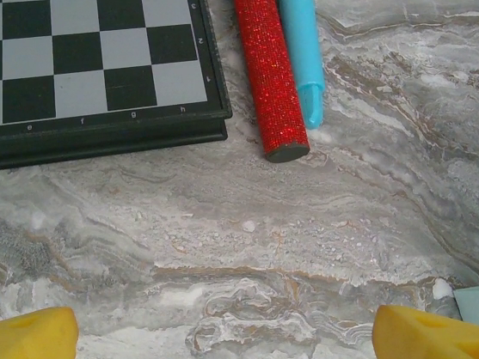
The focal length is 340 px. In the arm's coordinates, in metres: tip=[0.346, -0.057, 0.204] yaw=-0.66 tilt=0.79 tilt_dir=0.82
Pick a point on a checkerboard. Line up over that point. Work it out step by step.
Checkerboard: at (36, 63)
Spot straight below the gripper: (201, 320)
Gap right in the picture: about -0.142 m
Gap up in the picture: about 0.200 m
Picture right, in the arm's axes = (cos(yaw), sin(yaw)) = (cos(-0.66), sin(-0.66)) = (0.790, -0.613)
Picture up, in the arm's axes = (-sin(yaw), cos(yaw)) = (0.613, 0.790)
Move = gap right * picture right + gap up * picture up = -0.142 * (0.790, -0.613) + 0.200 * (0.613, 0.790) = (0.010, 0.245) m
Target = tip + move = (0.346, -0.057) + (0.010, 0.245) = (0.356, 0.188) m
Distance to move = sqrt(0.010^2 + 0.245^2) = 0.245 m
Lined up before the move (within 0.02 m)? 0.245 >= 0.02, so no
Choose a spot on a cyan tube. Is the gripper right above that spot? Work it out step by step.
Cyan tube: at (297, 12)
Spot straight below the gripper: (201, 320)
Gap right in the picture: about 0.087 m
Gap up in the picture: about 0.284 m
Picture right, in the arm's axes = (cos(yaw), sin(yaw)) = (cos(-0.66), sin(-0.66)) = (0.790, -0.613)
Picture up, in the arm's axes = (-sin(yaw), cos(yaw)) = (0.613, 0.790)
Move = gap right * picture right + gap up * picture up = 0.087 * (0.790, -0.613) + 0.284 * (0.613, 0.790) = (0.243, 0.171) m
Target = tip + move = (0.346, -0.057) + (0.243, 0.171) = (0.589, 0.114) m
Distance to move = sqrt(0.243^2 + 0.171^2) = 0.297 m
Lined up (within 0.02 m)? 0.297 >= 0.02, so no
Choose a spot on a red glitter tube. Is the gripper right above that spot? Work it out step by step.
Red glitter tube: at (280, 121)
Spot straight below the gripper: (201, 320)
Gap right in the picture: about 0.062 m
Gap up in the picture: about 0.161 m
Picture right, in the arm's axes = (cos(yaw), sin(yaw)) = (cos(-0.66), sin(-0.66)) = (0.790, -0.613)
Picture up, in the arm's axes = (-sin(yaw), cos(yaw)) = (0.613, 0.790)
Move = gap right * picture right + gap up * picture up = 0.062 * (0.790, -0.613) + 0.161 * (0.613, 0.790) = (0.148, 0.089) m
Target = tip + move = (0.346, -0.057) + (0.148, 0.089) = (0.494, 0.032) m
Distance to move = sqrt(0.148^2 + 0.089^2) = 0.173 m
Lined up (within 0.02 m)? 0.173 >= 0.02, so no
